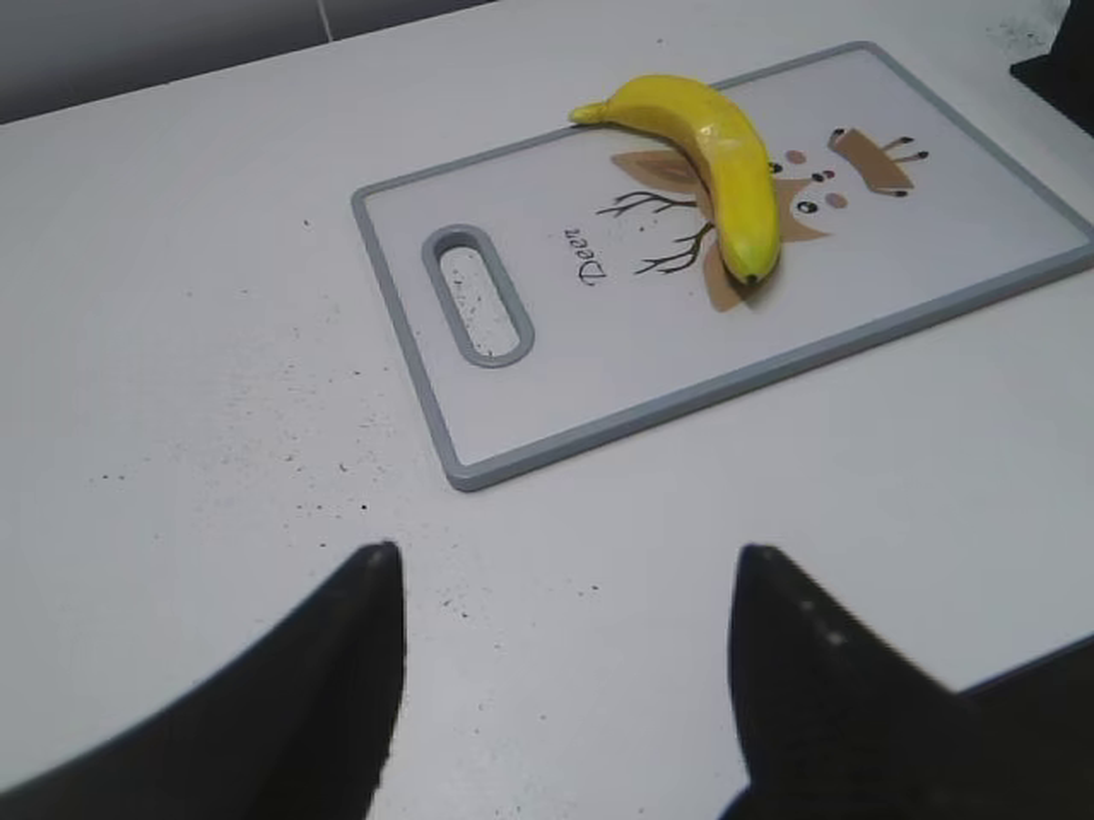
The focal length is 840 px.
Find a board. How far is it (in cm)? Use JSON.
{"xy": [564, 366], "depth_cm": 41.3}
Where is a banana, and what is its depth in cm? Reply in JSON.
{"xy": [710, 144], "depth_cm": 45.4}
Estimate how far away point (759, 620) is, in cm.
10.3
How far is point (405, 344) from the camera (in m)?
0.432
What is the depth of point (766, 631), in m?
0.101
